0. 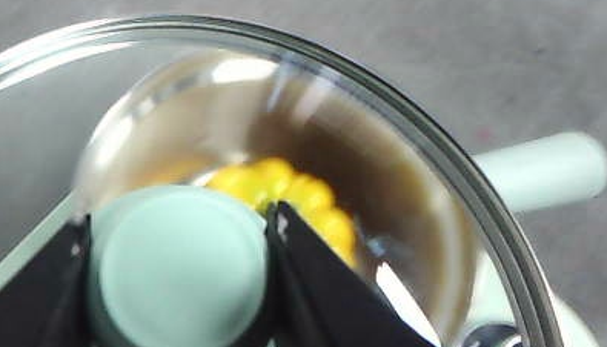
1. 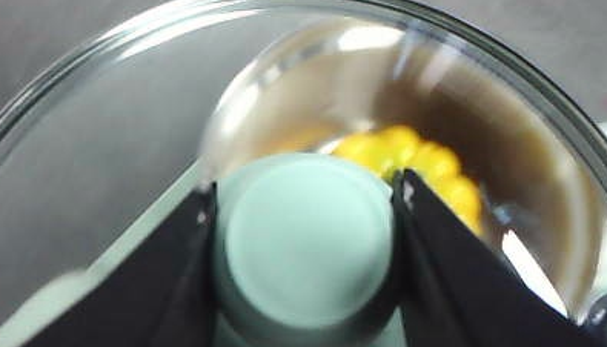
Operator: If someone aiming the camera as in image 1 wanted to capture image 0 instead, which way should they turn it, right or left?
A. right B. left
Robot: A.
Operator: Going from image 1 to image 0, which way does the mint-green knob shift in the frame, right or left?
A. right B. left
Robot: B.
